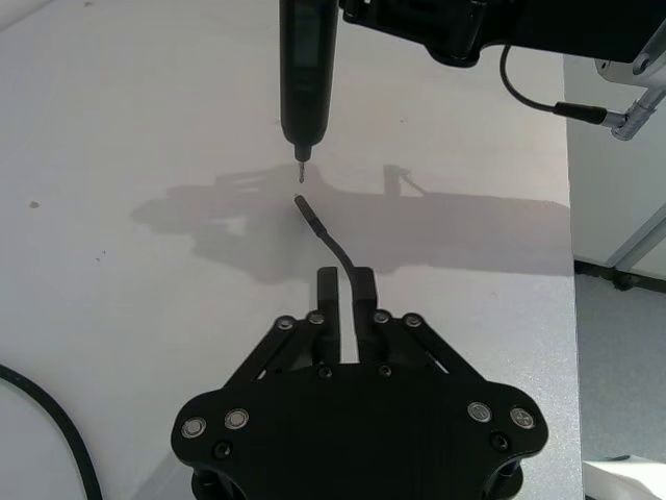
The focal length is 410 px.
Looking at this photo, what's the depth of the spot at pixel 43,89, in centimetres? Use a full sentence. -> The spot at pixel 43,89 lies at roughly 34.8 cm from the camera.
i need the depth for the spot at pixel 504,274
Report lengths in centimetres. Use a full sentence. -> The estimated depth of the spot at pixel 504,274 from the camera is 29.0 cm.
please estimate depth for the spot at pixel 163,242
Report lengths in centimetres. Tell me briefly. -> The spot at pixel 163,242 sits 27.1 cm from the camera.
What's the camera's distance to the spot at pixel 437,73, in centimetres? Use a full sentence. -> Relative to the camera, the spot at pixel 437,73 sits at a depth of 45.1 cm.
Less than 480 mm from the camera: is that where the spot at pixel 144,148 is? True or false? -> true
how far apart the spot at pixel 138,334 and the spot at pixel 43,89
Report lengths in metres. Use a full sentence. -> A straight line from the spot at pixel 138,334 to the spot at pixel 43,89 would be 0.261 m long.
